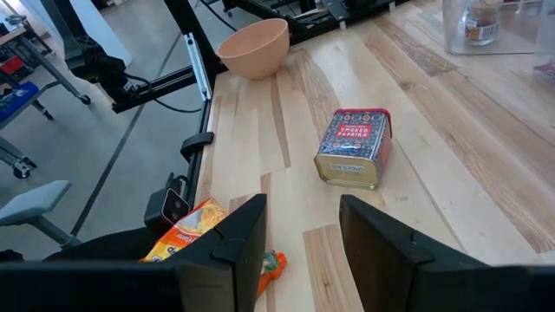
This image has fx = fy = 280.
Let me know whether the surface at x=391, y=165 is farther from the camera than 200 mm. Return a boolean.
true
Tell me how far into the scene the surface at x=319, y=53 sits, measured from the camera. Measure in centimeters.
Its depth is about 57.5 cm.
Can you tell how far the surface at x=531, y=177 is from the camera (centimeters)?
It's about 25.6 cm away.
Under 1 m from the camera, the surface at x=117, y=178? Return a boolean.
false
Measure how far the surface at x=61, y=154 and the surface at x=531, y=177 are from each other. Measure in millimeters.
About 3569 mm, straight-line.
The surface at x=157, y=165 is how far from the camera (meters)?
Looks like 2.102 m.
